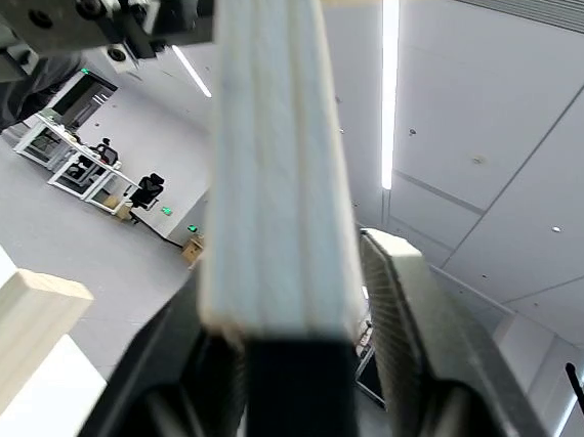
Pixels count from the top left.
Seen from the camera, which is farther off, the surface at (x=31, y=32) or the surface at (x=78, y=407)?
The surface at (x=78, y=407).
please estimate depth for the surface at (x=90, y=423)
Approximately 5.5 cm.
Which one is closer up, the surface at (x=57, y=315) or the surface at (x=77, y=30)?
The surface at (x=77, y=30).
